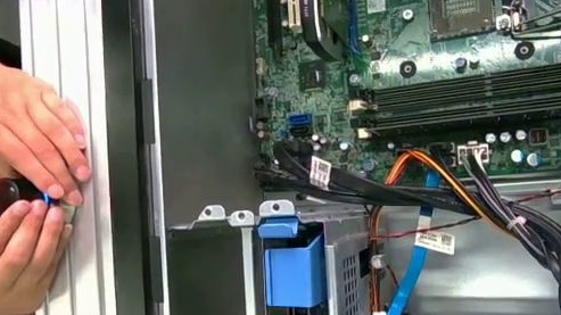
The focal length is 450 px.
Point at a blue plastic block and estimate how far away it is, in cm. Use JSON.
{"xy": [295, 270], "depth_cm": 20.2}
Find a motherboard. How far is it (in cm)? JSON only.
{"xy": [452, 40], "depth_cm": 31.1}
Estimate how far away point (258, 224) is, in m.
0.212
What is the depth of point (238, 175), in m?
0.325
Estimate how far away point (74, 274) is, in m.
0.472
